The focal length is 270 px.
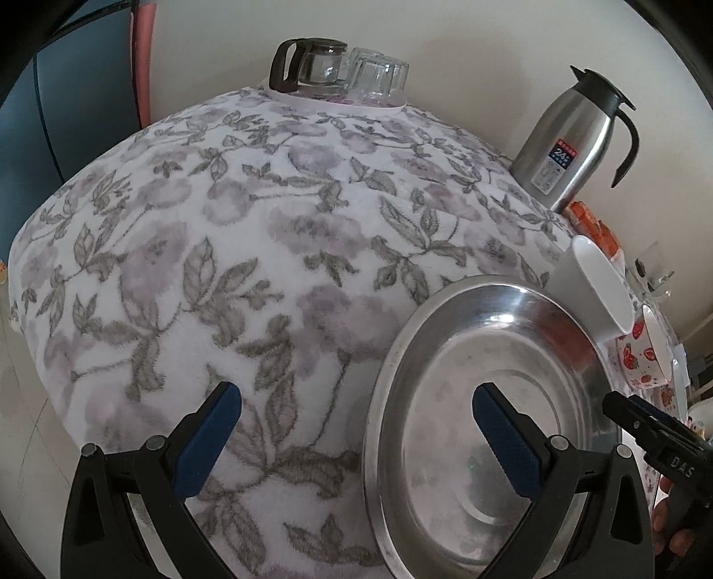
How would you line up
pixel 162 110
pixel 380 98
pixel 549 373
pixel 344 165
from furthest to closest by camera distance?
pixel 162 110 > pixel 380 98 > pixel 344 165 > pixel 549 373

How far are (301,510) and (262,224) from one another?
192 mm

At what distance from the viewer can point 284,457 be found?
0.12m

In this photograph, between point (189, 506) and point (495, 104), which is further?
point (495, 104)

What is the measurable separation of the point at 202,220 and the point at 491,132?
1.842 ft

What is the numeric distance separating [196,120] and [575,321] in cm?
50.9

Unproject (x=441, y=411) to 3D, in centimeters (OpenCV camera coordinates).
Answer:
(5.3, 6.4, 15.3)

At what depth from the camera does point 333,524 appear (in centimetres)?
10.8

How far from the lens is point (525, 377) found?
0.18 meters

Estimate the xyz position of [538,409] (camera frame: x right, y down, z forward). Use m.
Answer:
(0.142, 0.080, 0.167)

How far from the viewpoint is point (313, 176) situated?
0.24m

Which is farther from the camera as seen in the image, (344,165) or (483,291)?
(344,165)

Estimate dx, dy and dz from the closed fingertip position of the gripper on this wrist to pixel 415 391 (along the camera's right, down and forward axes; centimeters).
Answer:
(3.6, 1.6, 2.5)

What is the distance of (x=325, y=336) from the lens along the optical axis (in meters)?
0.16

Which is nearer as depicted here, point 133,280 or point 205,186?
point 133,280

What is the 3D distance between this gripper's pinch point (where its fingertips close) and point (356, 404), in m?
0.03

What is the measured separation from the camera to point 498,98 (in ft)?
1.23

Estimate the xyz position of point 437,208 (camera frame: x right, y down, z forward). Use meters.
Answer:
(0.083, -0.098, 0.253)

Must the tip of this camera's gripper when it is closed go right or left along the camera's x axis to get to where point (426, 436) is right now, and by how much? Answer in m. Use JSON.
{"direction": "right", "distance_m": 0.042}

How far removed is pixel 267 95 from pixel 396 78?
0.23 metres

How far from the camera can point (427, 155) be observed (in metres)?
0.32

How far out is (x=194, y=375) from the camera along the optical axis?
131 millimetres

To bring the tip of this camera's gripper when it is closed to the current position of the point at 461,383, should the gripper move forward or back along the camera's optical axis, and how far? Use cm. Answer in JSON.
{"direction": "forward", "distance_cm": 3.5}

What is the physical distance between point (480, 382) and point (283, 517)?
148 mm

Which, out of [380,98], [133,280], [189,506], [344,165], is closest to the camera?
[189,506]

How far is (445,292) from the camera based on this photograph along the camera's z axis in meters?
0.16

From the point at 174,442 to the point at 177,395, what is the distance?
7.5 centimetres
